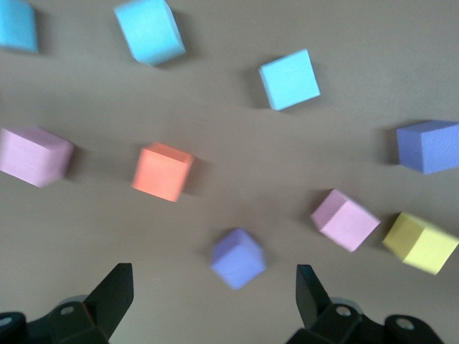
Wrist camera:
If the purple block located at (34, 155) were pushed sideways until it fit snugly against the light blue block located at (287, 77), which way would it travel in the photo, right or left? Right.
From the camera's view, a person staring at the light blue block located at (287, 77) hears 'look at the purple block located at (34, 155)'. Which way do they turn, right or left? Left.
Which direction, right or left from the camera's perspective, does the purple cube located at (238, 258) travel if someone pushes it directly away from the orange block located at (163, 166)? Right.
Split the photo with one vertical cut so the orange block located at (163, 166) and the purple cube located at (238, 258) land in different parts: is the purple cube located at (238, 258) in the left or right part? Right.
